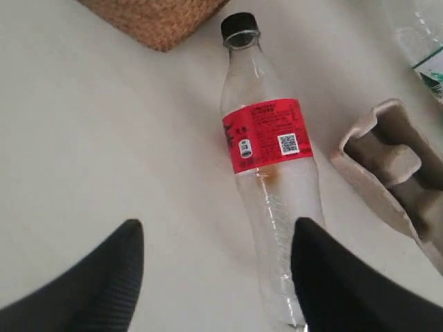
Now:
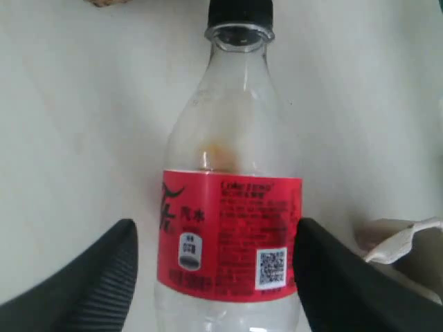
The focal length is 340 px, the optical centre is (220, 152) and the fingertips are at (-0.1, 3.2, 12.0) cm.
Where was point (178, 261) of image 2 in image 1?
[241, 156]
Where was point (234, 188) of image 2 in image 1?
[257, 110]
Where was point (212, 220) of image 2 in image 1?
[250, 129]
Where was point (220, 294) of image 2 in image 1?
[265, 162]
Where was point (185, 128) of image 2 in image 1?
[226, 95]
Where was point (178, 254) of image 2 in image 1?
[240, 153]
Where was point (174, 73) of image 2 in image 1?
[213, 73]
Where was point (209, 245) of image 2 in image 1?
[253, 141]
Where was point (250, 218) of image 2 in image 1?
[270, 122]
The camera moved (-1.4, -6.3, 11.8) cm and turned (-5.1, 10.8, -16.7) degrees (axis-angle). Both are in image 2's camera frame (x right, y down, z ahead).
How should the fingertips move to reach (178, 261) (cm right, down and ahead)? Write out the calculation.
Same point in image 1: (241, 156)
Lens distortion: small
With the camera's turn undone = (241, 156) rotated by (5.1, -10.8, 16.7) degrees = (180, 123)
Parallax in y = 123 − 261 = -138 px
Pixels from centre = 123 − 152 = -29 px
Depth = (focal length × move down − pixels from centre × move ahead) / parallax = (340 × (-6.3) − (-29) × 11.8) / (-138) = (-2142 − (-342.2)) / (-138) = -1799.8 / (-138) = 13.0 cm
Right of the camera = (x − centre x) × depth / focal length = (178 − 220) × 13.0 / 340 = -1.6 cm
Down from the camera = (y − centre y) × depth / focal length = (261 − 152) × 13.0 / 340 = 4.2 cm
From the fingertips = (right, down, depth) − fingertips = (-1.6, 4.2, 13.0) − (-0.1, 3.2, 12.0) = (-1.5, 1.0, 1.0) cm
Would the fingertips close on that exact spot? maybe
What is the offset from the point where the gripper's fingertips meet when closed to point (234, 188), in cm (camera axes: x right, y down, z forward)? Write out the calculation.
Same point in image 1: (257, 110)
Lens distortion: small
With the camera's turn undone = (257, 110) rotated by (5.1, -10.8, 16.7) degrees = (209, 83)
Parallax in y = 83 − 188 = -105 px
Pixels from centre = 83 − 152 = -69 px
Depth = (focal length × move down − pixels from centre × move ahead) / parallax = (340 × (-6.3) − (-69) × 11.8) / (-105) = (-2142 − (-814.2)) / (-105) = -1327.8 / (-105) = 12.6 cm
Right of the camera = (x − centre x) × depth / focal length = (234 − 220) × 12.6 / 340 = 0.5 cm
Down from the camera = (y − centre y) × depth / focal length = (188 − 152) × 12.6 / 340 = 1.3 cm
From the fingertips = (right, down, depth) − fingertips = (0.5, 1.3, 12.6) − (-0.1, 3.2, 12.0) = (0.6, -1.9, 0.6) cm
Would the fingertips close on that exact spot? maybe
